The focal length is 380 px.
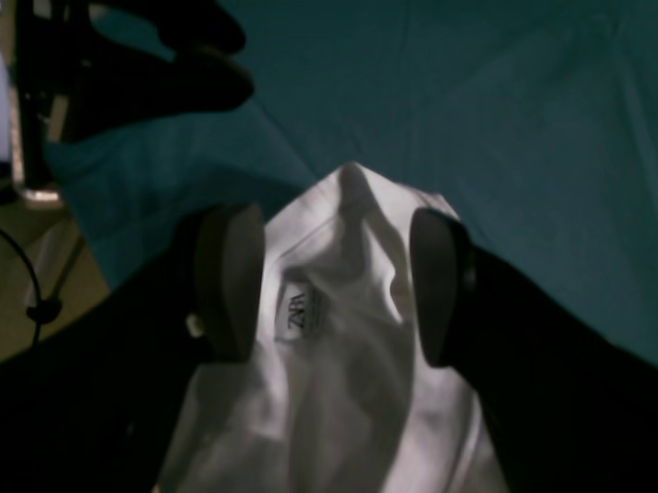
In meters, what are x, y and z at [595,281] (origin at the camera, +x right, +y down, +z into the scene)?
(0.162, 0.022, 0.226)

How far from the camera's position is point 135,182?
29.0cm

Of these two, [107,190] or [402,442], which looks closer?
[402,442]

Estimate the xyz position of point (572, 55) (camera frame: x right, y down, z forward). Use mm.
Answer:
(185, -144, 281)

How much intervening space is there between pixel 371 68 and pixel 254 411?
0.863 ft

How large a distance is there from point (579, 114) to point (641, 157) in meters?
0.049

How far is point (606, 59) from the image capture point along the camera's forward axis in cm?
27.5

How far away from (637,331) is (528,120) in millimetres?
154

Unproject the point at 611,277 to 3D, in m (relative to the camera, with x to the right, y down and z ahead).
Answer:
(0.171, 0.019, 0.225)

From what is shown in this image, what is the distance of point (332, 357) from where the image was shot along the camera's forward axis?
209 mm

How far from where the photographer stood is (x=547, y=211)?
0.244 m

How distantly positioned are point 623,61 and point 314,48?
236 mm

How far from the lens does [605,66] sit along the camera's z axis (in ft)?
0.897

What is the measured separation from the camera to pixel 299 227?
0.221 metres

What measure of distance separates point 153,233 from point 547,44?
332 mm

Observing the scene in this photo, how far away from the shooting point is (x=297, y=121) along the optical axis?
0.294 meters

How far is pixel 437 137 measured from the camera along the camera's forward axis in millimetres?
274

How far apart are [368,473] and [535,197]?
0.651ft

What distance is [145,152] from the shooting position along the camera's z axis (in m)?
0.297
